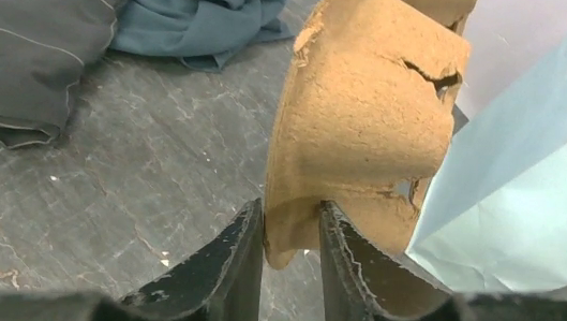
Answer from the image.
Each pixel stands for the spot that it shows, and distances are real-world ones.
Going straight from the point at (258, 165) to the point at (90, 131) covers 156 millimeters.
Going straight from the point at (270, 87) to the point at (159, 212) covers 210 millimeters.
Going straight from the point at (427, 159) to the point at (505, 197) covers 281 millimeters.
